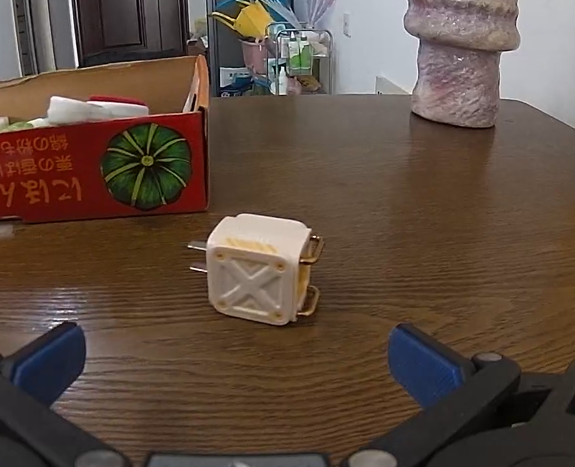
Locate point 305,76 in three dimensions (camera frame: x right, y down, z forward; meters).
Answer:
(0.089, -0.686, 1.962)

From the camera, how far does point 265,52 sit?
2.339 metres

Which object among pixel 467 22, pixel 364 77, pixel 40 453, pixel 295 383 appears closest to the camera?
pixel 40 453

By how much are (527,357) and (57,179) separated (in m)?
0.291

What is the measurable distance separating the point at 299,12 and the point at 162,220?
8.501ft

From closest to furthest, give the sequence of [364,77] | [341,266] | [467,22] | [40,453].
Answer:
1. [40,453]
2. [341,266]
3. [467,22]
4. [364,77]

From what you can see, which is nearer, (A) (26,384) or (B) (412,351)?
(A) (26,384)

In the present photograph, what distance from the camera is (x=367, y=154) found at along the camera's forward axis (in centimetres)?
40.8

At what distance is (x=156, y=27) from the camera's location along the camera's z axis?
419.6 centimetres

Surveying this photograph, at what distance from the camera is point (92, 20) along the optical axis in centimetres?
403.0

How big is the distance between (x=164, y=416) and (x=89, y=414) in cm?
3.1

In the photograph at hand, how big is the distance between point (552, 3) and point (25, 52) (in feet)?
11.903

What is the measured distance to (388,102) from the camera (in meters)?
0.575

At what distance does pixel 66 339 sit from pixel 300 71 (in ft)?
6.209

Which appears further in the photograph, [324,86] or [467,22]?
[324,86]

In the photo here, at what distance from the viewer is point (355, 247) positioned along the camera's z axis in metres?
0.276

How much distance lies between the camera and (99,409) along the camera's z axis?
0.544 ft

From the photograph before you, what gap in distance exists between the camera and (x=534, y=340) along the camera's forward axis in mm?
204

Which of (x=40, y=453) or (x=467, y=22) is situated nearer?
(x=40, y=453)

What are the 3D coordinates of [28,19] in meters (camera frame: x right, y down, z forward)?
(-2.057, -1.734, 3.041)

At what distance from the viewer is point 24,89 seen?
17.16 inches

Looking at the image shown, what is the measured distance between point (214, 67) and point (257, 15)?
0.703m

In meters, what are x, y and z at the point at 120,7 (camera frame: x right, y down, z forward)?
(-1.625, -2.261, 4.024)
